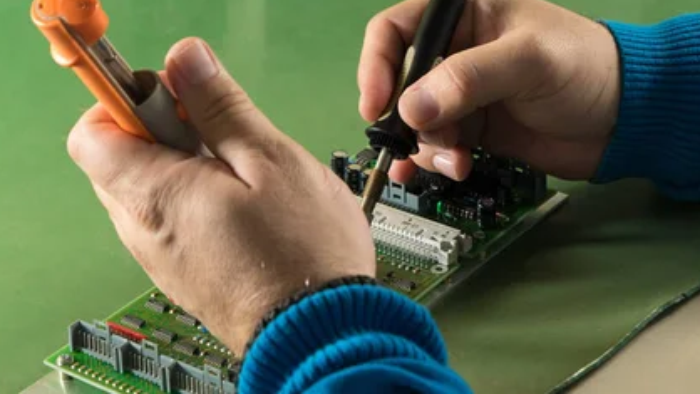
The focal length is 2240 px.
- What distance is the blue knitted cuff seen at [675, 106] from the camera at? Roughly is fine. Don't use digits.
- forty-one inches
